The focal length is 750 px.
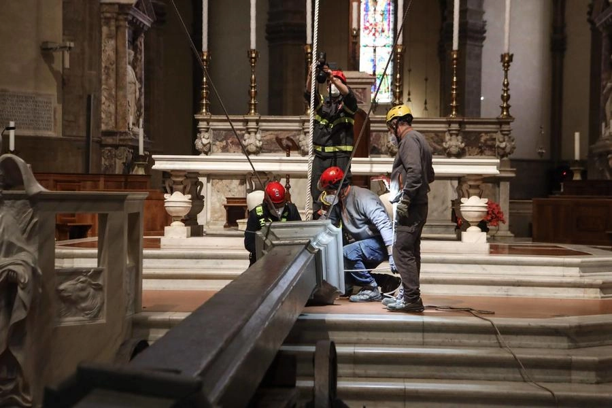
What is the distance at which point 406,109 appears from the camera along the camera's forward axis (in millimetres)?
6320

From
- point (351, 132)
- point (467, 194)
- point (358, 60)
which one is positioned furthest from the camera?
point (358, 60)

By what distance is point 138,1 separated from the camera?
1656cm

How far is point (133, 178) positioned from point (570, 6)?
1458 centimetres

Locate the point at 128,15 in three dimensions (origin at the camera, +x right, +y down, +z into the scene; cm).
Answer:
(-380, -405, 1605)

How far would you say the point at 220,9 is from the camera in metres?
21.8

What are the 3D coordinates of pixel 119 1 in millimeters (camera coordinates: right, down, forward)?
(-3947, -4278, 15828)

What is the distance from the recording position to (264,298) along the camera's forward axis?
3.12 meters

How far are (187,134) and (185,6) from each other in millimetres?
3786

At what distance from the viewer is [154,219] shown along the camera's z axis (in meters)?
11.5

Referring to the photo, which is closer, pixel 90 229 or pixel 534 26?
pixel 90 229

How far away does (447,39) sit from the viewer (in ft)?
72.2

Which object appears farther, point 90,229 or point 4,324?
point 90,229

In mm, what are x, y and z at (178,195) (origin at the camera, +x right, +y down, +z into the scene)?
(-1598, -107, 9383)

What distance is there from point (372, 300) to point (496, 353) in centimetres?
167

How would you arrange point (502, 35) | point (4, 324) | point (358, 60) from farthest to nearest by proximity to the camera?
1. point (502, 35)
2. point (358, 60)
3. point (4, 324)

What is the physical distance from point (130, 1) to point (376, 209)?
11088 mm

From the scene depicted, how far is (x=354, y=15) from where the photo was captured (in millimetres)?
13102

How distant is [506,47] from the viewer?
11.2 metres

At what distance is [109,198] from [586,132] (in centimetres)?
1774

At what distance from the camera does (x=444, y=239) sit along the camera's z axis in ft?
33.0

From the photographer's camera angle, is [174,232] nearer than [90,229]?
Yes

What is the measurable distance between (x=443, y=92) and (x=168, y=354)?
2136cm
